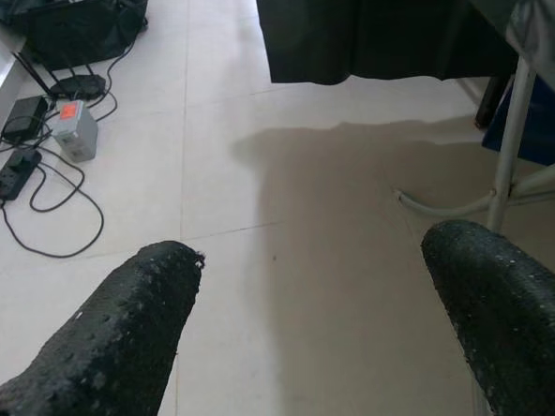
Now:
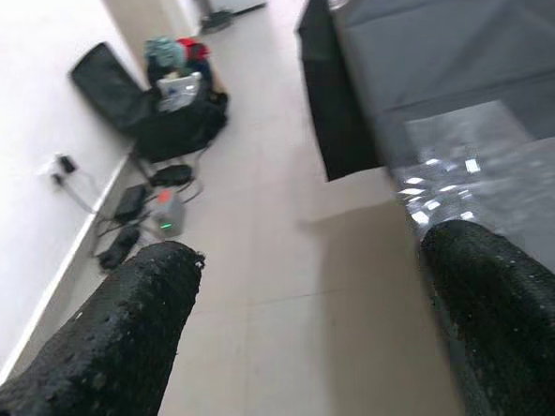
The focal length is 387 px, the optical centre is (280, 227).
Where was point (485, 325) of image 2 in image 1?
on the gripper
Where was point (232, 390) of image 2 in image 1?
hidden
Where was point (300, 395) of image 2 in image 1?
[239, 337]
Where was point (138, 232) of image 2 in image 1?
[38, 155]
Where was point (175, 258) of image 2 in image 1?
on the gripper
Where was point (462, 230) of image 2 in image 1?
on the gripper
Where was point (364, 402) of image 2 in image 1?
[308, 341]
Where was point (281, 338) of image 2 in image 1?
[216, 276]
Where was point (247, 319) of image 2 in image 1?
hidden
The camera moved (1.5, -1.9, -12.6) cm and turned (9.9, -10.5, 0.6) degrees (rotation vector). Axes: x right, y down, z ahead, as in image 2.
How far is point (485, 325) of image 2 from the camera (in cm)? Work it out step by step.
In image 1: it moves with the camera, so can't triangulate
Depth ≈ 7.5 cm
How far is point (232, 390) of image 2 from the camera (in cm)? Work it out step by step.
In image 1: hidden, so can't triangulate
Depth ≈ 94.4 cm
